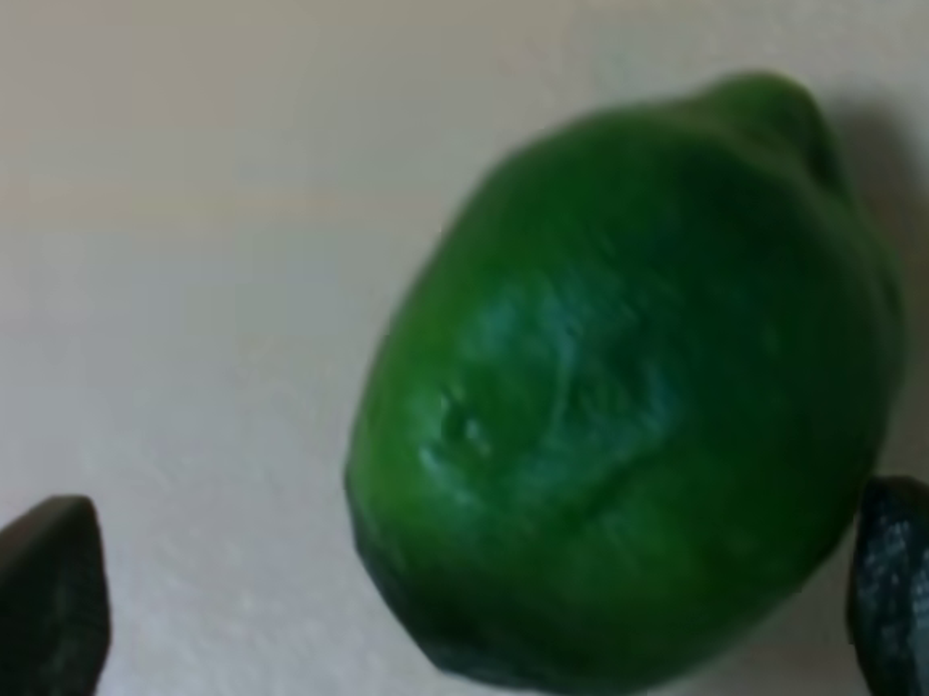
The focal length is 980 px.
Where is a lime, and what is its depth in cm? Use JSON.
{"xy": [636, 405], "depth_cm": 10.4}
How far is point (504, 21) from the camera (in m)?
0.16
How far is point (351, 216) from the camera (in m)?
0.17
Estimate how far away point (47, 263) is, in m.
0.20
